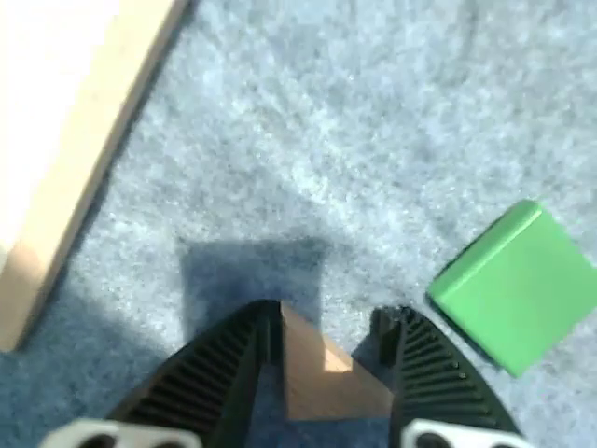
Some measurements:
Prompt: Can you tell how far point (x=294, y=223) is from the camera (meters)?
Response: 0.108

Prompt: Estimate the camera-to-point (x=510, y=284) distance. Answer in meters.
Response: 0.107

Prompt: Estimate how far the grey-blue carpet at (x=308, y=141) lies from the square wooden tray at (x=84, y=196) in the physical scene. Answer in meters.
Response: 0.053

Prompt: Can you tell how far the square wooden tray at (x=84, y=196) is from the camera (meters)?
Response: 0.096

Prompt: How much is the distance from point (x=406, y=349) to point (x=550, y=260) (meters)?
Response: 0.044

